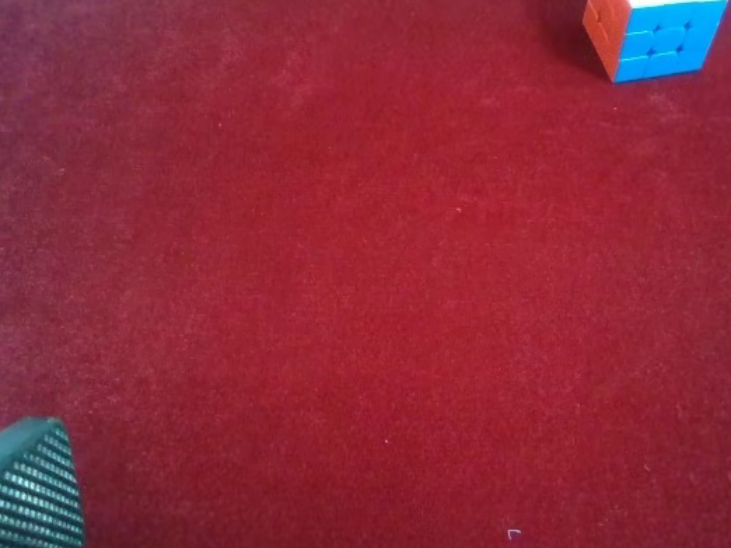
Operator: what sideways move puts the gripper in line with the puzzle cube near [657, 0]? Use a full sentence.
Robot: The off-center distance of the puzzle cube near [657, 0] from the gripper centerline is 13.6 cm to the right.
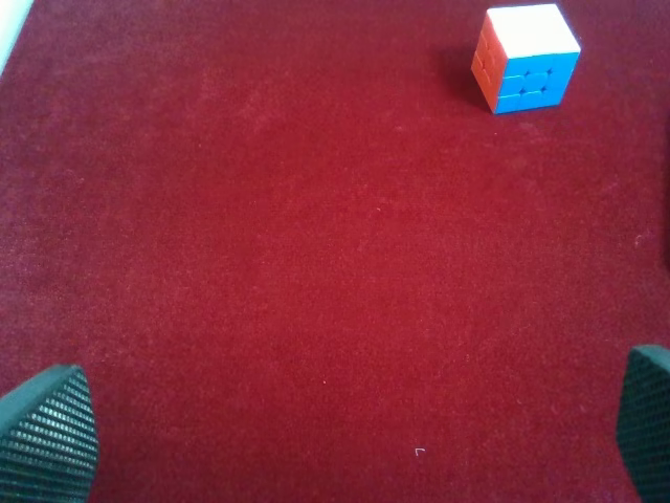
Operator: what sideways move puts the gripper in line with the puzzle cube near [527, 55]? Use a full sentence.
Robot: The off-center distance of the puzzle cube near [527, 55] from the gripper centerline is 13.5 cm to the right.
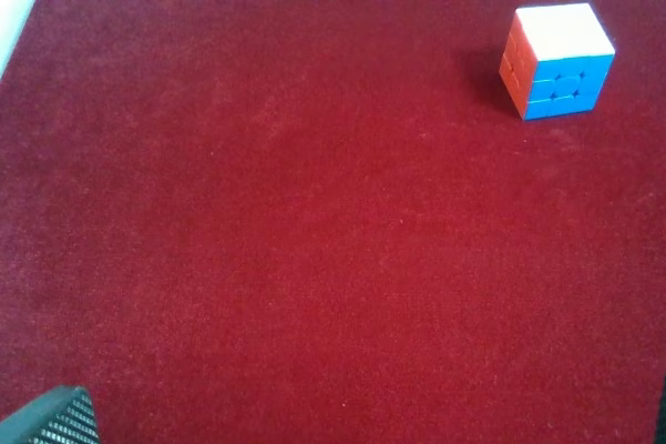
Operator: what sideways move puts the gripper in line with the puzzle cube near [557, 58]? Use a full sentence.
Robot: The off-center distance of the puzzle cube near [557, 58] from the gripper centerline is 13.5 cm to the right.
